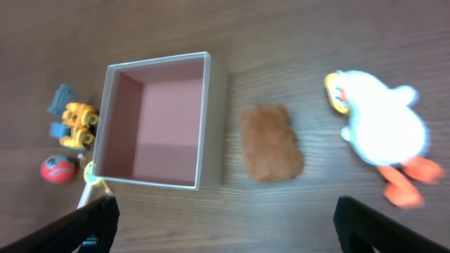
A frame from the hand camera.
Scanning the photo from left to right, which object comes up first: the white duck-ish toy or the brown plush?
The brown plush
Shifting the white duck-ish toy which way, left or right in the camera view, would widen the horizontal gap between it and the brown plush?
Right
